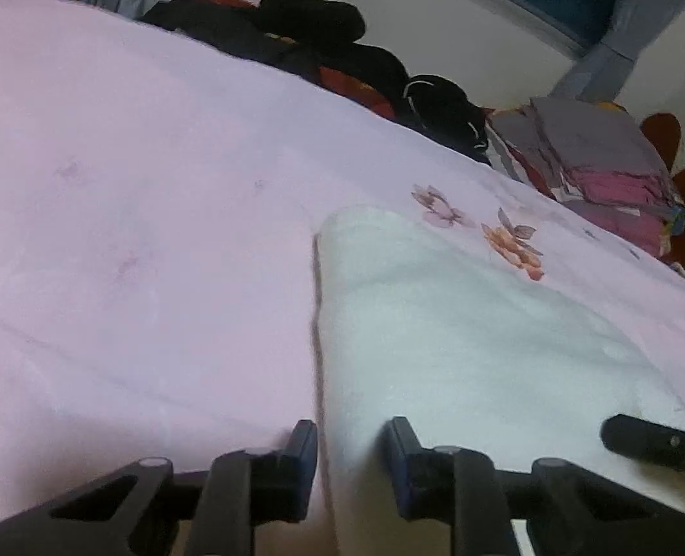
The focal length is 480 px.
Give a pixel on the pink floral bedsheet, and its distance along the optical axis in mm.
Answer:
(75, 240), 198 mm

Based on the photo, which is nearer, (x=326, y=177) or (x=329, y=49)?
(x=326, y=177)

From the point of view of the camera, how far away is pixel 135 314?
0.616 ft

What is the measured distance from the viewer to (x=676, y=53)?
1.578 m

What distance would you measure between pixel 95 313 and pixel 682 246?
71.97 inches

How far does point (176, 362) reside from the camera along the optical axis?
0.595 ft

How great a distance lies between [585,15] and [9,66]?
6.701 ft

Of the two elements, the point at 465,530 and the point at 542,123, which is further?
the point at 542,123

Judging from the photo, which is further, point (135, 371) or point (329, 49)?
point (329, 49)

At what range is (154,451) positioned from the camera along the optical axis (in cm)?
15.2

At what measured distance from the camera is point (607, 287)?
0.417m

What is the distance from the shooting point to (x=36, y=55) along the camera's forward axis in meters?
0.289

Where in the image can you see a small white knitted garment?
(468, 331)

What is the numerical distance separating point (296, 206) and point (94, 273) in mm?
131

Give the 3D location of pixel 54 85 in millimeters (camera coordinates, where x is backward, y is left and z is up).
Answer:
(-271, 199, 137)

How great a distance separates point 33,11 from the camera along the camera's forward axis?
13.40 inches

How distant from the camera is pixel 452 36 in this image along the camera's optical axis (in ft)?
5.425

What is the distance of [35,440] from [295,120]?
0.302 metres

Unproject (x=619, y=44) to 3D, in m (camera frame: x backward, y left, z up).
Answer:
(-1.545, -1.102, 0.974)
